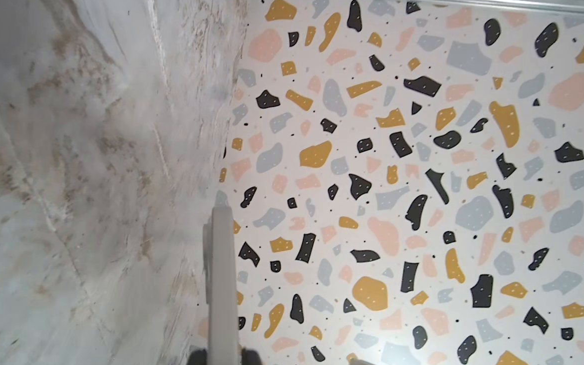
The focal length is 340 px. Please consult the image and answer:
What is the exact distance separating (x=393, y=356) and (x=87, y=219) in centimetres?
61.9

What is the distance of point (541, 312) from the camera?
2.204ft

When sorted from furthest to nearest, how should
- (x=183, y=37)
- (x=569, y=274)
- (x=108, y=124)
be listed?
(x=569, y=274)
(x=183, y=37)
(x=108, y=124)

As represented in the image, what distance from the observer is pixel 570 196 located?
659mm

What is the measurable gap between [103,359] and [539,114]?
2.347 feet

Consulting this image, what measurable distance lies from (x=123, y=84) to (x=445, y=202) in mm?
587

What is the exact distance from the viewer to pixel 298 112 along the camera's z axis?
2.035ft

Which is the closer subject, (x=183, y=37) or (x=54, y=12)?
(x=54, y=12)

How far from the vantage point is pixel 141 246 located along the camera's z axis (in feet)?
0.87

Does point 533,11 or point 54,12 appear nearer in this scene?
point 54,12

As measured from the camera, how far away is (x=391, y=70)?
2.059 feet

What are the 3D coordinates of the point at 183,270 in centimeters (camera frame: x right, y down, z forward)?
(-14.2, 10.7, 41.6)

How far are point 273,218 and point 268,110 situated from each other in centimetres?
18.5

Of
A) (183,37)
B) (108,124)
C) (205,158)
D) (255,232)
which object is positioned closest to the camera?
(108,124)

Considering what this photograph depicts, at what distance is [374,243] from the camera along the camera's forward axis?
64.1cm

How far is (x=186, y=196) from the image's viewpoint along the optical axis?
37.1 centimetres

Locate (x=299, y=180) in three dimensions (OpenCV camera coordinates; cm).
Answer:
(0.6, -0.3, 62.5)

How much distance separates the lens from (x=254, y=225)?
621 millimetres

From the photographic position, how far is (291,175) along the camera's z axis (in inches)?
24.55

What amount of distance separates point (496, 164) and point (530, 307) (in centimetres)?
23.8

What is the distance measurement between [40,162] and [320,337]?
597 millimetres

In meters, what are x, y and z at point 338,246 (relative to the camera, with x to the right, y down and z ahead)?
(0.075, 0.109, 0.636)

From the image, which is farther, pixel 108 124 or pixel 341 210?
pixel 341 210
